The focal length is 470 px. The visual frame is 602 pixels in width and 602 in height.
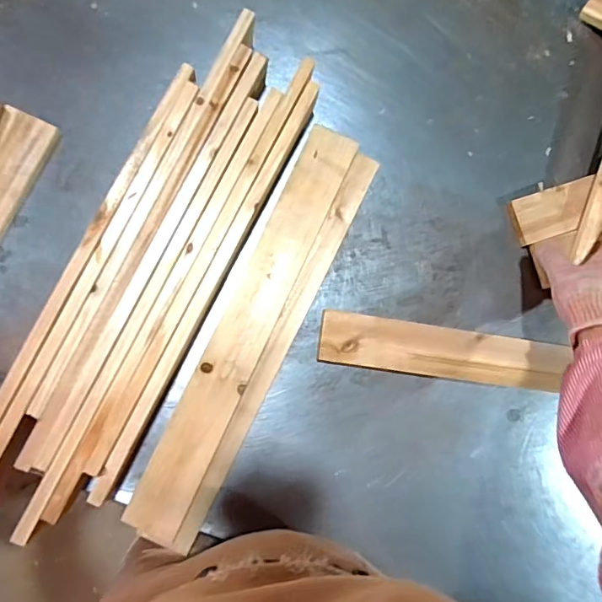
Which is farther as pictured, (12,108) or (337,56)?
(337,56)

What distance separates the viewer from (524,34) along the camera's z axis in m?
0.633

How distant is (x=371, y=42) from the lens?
0.610 m

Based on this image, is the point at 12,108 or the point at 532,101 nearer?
the point at 12,108

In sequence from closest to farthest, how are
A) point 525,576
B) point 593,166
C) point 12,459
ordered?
1. point 12,459
2. point 525,576
3. point 593,166

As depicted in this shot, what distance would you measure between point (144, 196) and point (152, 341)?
0.497 feet

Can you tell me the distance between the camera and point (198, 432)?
0.502 m

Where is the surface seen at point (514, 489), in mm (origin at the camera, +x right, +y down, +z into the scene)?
(256, 226, 567)

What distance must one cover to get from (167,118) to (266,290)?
0.690ft

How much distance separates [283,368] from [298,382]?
2.4 cm

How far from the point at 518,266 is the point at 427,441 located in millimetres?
249

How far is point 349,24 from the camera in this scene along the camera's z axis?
60.6cm

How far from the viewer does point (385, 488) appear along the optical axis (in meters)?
0.558

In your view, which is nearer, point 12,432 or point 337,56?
point 12,432

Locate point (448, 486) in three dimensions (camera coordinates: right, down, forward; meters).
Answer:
(0.177, 0.221, 0.566)

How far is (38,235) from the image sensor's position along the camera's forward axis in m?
0.534

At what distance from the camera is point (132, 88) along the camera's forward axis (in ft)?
1.820

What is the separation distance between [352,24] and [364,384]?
45.6 cm

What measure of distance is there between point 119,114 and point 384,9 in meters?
0.363

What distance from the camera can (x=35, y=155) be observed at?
522 millimetres

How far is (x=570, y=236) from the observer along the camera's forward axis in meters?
0.587

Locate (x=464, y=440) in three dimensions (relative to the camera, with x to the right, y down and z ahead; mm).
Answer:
(198, 170, 575)

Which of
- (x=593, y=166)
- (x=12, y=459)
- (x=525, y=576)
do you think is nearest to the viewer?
(x=12, y=459)
